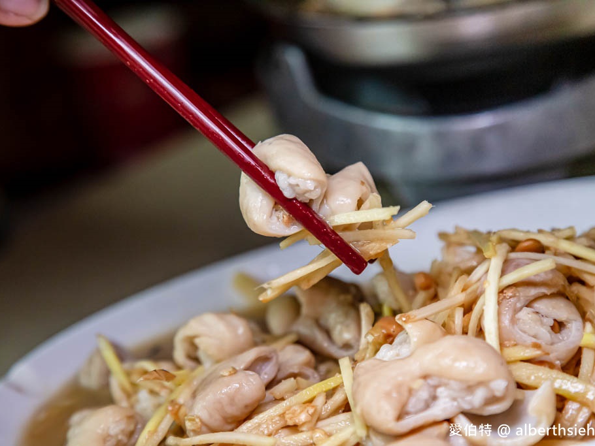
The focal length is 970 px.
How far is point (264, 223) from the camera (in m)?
0.263
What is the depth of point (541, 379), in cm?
25.2
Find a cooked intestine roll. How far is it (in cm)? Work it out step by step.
Pixel: (430, 381)
Edge pixels: (353, 391), (508, 369)
Apparent size = sqrt((508 - 353)^2 + (391 - 369)^2) = 157 px
True size: about 3.9 cm
Depth = focal length * true size / apparent size = 970 * 3.9 / 157 = 24.1 cm
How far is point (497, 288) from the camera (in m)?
0.265
